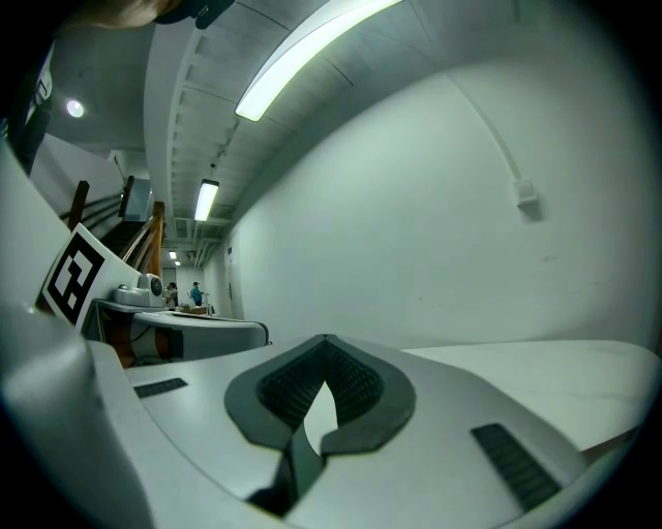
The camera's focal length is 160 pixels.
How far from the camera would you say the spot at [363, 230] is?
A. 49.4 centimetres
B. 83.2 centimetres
B
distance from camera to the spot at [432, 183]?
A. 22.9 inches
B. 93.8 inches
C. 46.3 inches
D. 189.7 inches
A
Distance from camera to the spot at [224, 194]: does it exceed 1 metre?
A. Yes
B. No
A
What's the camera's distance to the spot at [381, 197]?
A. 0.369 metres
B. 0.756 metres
B
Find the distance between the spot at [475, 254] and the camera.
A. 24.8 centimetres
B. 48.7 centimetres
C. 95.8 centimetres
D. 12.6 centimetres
B
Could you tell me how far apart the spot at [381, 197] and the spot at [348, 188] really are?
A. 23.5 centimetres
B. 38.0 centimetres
A
